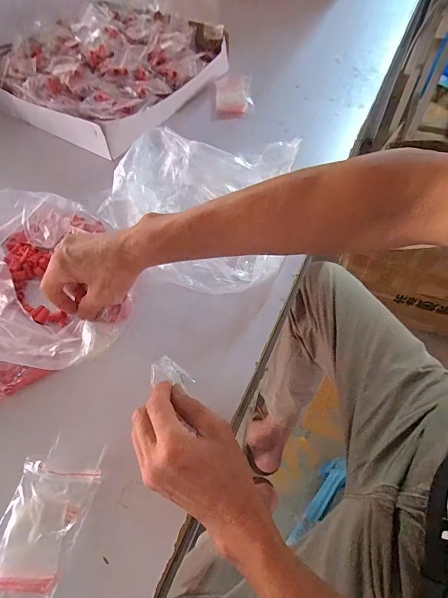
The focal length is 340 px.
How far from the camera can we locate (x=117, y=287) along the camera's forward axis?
0.352 metres

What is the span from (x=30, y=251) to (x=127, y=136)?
257 mm

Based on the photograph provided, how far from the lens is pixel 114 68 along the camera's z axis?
62.5 centimetres

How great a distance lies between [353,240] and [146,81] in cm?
50.2

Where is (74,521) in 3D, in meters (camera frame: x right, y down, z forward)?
(-0.137, 0.205, 0.277)

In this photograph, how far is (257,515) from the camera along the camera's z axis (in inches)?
9.92

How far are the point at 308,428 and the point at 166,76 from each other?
37.66 inches

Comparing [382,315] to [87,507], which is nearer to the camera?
[87,507]

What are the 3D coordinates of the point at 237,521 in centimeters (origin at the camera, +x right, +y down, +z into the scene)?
(1.0, 17.9, 24.8)

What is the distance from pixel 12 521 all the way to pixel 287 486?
876mm

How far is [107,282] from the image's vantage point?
34.6 centimetres

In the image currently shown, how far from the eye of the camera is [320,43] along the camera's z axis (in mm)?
1167

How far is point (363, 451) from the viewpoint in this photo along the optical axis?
1.462ft

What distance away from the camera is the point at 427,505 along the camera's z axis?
0.317 meters

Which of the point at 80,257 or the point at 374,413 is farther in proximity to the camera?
the point at 374,413

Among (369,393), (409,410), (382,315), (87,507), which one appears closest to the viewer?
(87,507)

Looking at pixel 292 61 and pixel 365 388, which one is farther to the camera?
pixel 292 61

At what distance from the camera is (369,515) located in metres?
0.353

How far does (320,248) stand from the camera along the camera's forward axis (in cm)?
32.9

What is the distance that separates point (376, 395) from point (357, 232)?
0.297 meters

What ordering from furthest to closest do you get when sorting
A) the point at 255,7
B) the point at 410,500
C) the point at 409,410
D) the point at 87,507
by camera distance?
the point at 255,7, the point at 409,410, the point at 410,500, the point at 87,507

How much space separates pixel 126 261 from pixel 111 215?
0.083 m

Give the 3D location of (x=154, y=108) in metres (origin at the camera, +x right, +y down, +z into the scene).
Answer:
(-0.115, -0.297, 0.603)
